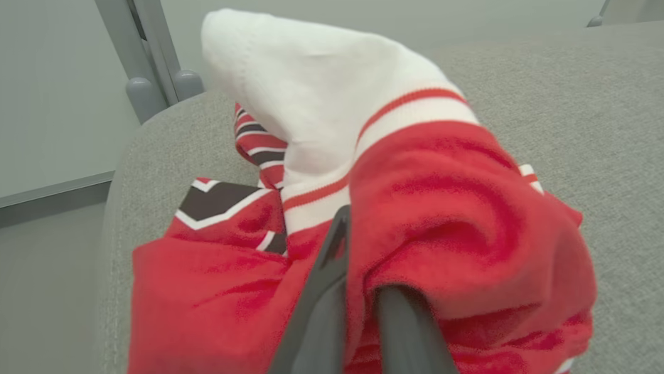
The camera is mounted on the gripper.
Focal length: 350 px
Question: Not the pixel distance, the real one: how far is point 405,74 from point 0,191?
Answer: roughly 74.3 centimetres

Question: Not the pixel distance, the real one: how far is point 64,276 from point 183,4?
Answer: roughly 46.3 centimetres

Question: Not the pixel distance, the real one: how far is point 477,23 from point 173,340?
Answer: roughly 77.7 centimetres

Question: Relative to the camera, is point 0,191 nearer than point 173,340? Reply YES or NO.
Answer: NO

